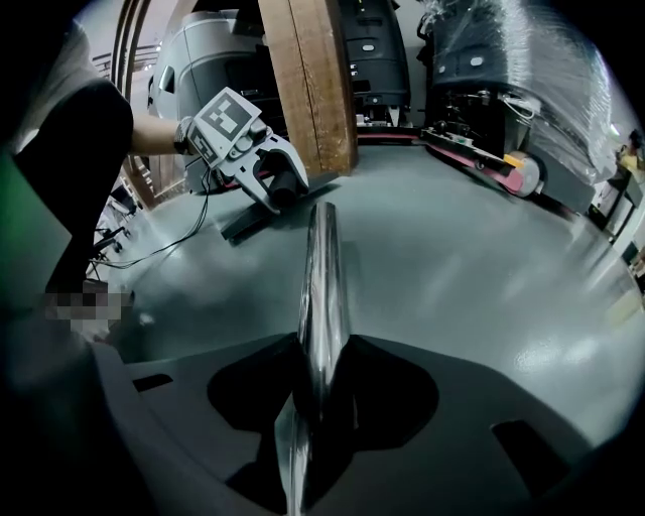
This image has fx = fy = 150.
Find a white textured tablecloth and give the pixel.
There isn't a white textured tablecloth in this view.
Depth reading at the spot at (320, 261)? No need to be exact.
~12 cm
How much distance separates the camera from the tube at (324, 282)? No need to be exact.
~11 cm
